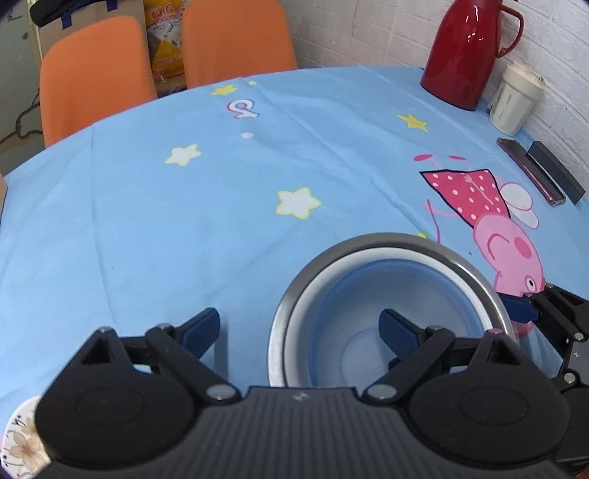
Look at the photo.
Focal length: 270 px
The z-distance from the camera to the surface at x=236, y=383 is 14.3 centimeters.
A string stretched from the surface at x=381, y=29 to the surface at x=445, y=274 would measure 80.6 centimeters.
The estimated depth of the surface at x=274, y=288 from the camera is 18.3 centimeters.
Between the surface at x=256, y=286 and the surface at x=517, y=210, the lens is nearest to the surface at x=256, y=286.
Between the surface at x=381, y=29 and the surface at x=418, y=461, the object deeper in the scene is the surface at x=381, y=29.
In this image, the depth of the surface at x=445, y=274 is roughly 13.9 centimeters.
